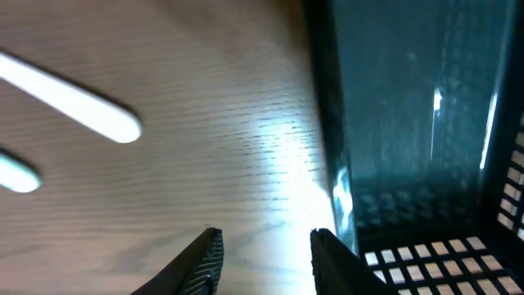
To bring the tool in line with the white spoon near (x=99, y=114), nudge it left.
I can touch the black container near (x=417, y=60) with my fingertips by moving 8.8 centimeters to the right, 5.1 centimeters up and 8.5 centimeters forward.
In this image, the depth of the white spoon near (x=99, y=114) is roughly 16.8 centimeters.
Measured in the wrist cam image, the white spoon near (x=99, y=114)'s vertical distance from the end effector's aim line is 1.7 centimeters up.
